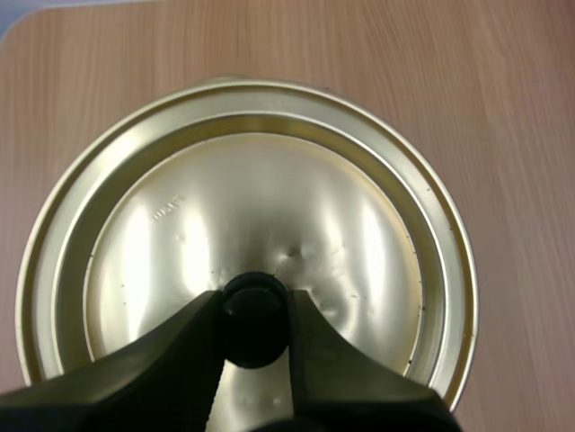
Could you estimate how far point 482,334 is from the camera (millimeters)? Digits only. 254
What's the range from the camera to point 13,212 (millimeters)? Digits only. 289
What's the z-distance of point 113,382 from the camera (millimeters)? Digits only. 63
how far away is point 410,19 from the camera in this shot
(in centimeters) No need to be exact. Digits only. 31
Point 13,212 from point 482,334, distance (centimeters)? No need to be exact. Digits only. 39
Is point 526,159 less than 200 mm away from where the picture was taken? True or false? false
